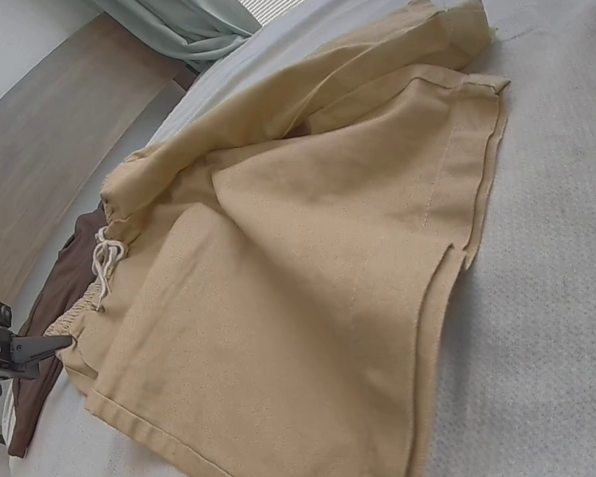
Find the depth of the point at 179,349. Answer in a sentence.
From where the picture was taken, the point at 179,349 is about 7.3 inches away.
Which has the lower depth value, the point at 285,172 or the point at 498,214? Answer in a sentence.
Depth-wise, of the point at 285,172 and the point at 498,214, the nearer is the point at 498,214.
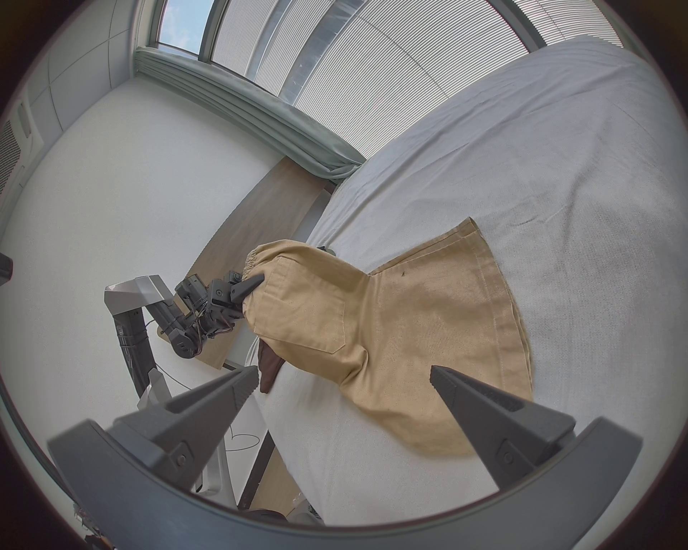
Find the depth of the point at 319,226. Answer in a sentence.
From where the picture was taken, the point at 319,226 is about 41.8 inches away.
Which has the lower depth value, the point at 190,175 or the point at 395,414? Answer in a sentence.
Depth-wise, of the point at 190,175 and the point at 395,414, the nearer is the point at 395,414.
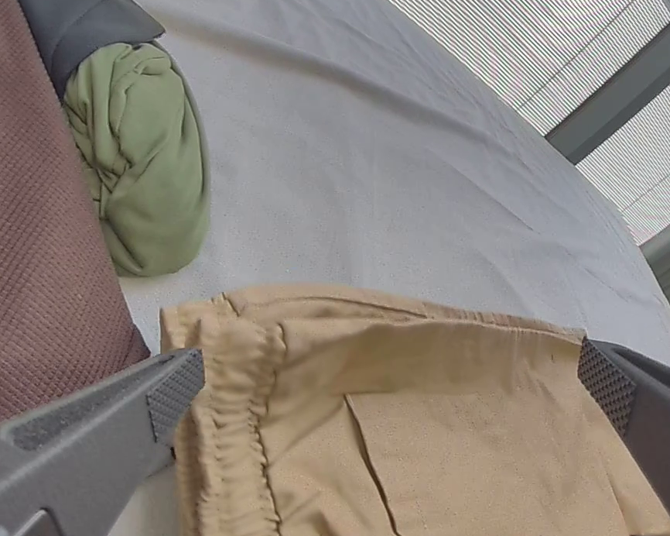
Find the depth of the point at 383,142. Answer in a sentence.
From where the picture was taken, the point at 383,142 is about 16.5 inches away.
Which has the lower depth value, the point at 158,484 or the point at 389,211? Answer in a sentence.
Depth-wise, of the point at 158,484 and the point at 389,211, the nearer is the point at 158,484.
